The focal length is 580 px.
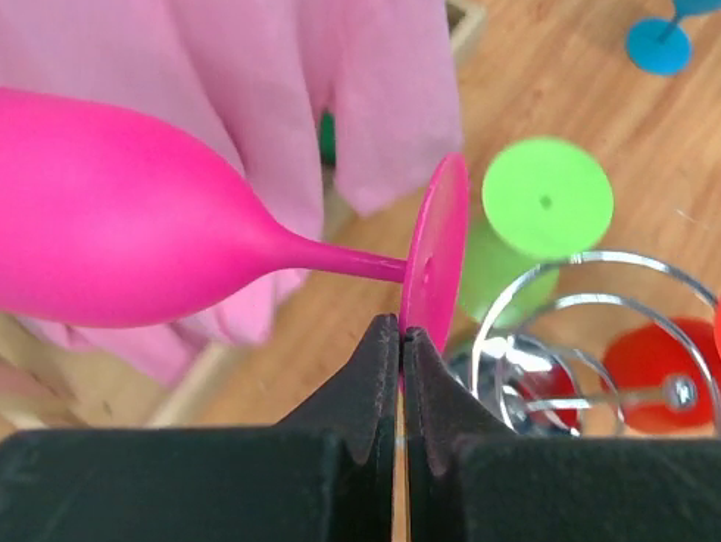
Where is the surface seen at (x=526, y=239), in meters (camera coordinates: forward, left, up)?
(0.315, -0.093, 0.018)

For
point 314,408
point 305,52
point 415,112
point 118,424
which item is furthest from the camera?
point 118,424

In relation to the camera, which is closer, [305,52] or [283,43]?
[283,43]

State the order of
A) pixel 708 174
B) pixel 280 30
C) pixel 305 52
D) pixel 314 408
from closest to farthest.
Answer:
pixel 314 408 → pixel 280 30 → pixel 305 52 → pixel 708 174

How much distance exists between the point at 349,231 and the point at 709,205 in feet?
1.227

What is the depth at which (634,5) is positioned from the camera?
0.635m

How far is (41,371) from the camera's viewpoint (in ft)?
1.763

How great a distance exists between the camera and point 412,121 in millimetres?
354

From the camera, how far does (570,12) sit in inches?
25.02

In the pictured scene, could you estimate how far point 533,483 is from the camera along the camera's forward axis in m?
0.033

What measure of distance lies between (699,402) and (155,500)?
1.303 ft

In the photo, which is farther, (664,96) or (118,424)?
(664,96)

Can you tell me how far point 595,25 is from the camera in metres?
0.629

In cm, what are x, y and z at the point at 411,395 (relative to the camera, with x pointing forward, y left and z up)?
(9.7, -0.9, -2.1)

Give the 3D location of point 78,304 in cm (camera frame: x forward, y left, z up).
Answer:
(19.1, 9.0, -1.1)

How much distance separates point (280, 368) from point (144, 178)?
383mm

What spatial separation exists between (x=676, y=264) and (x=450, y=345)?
24.4 centimetres

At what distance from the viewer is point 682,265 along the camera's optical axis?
0.552 meters

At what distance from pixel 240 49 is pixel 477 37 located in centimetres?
38.3

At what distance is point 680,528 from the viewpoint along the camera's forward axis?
0.100 feet

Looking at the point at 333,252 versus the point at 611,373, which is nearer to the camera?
the point at 333,252

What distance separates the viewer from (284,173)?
39.7 cm

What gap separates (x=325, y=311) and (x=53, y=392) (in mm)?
245
